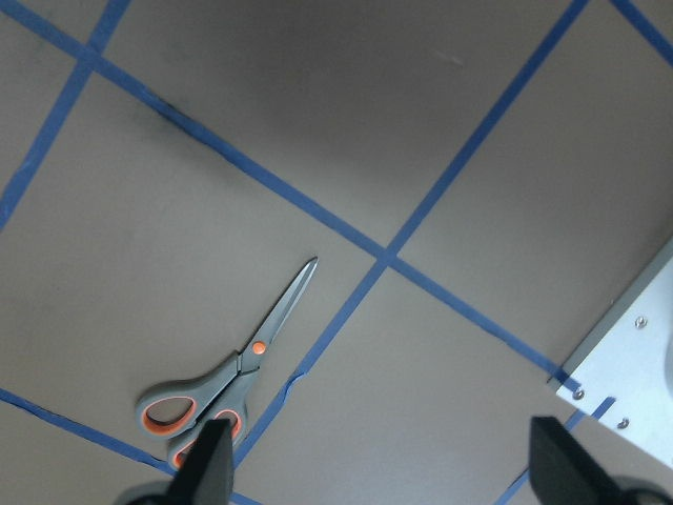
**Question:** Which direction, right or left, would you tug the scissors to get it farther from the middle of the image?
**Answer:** left

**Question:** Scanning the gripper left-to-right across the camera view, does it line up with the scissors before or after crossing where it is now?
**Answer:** before

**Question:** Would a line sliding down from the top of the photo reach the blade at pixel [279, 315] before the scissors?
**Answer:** yes

